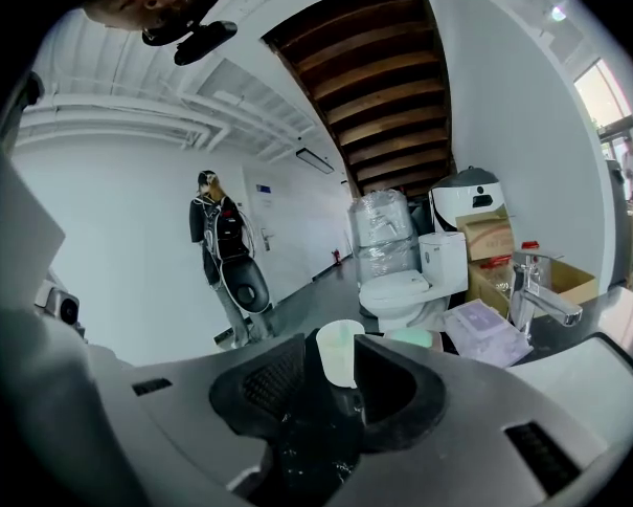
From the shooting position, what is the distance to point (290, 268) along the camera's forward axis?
2710mm

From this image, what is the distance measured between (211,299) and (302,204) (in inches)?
94.40

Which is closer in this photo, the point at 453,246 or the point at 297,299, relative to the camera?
the point at 453,246

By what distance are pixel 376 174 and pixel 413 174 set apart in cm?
56.2

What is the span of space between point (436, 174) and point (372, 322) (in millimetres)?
2082

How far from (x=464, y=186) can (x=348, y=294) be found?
1.786m

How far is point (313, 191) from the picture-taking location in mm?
3591

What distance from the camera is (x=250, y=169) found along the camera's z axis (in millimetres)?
2189

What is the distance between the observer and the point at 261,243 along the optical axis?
2.263 meters

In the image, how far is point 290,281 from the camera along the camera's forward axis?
2676 millimetres

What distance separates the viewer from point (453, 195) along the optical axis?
874mm

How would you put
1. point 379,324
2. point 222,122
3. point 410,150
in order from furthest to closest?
point 410,150
point 222,122
point 379,324

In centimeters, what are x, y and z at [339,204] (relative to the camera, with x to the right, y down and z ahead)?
(70.1, -150.2, 471.8)

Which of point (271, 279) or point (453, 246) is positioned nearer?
point (453, 246)

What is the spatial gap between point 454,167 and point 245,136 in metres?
2.950

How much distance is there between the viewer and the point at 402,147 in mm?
1477

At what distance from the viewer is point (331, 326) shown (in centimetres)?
28.5

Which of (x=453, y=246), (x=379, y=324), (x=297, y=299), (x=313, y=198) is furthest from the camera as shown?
(x=313, y=198)

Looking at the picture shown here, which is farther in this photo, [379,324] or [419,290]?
[379,324]

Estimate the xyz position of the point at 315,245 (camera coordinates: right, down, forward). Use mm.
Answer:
(-23, -170, 3423)

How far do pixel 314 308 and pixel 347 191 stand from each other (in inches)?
175.12

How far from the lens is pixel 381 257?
4.137 feet

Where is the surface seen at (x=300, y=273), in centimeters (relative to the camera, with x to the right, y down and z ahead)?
(-29.4, 38.1, 292.6)
